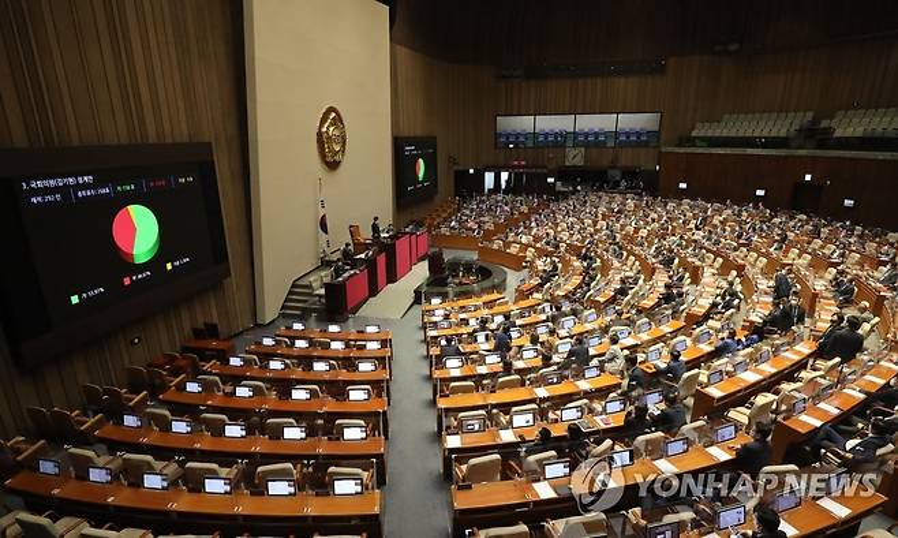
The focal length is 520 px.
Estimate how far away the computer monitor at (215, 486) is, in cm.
684.0
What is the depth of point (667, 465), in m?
7.137
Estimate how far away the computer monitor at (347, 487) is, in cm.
673.0
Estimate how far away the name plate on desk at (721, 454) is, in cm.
732.4
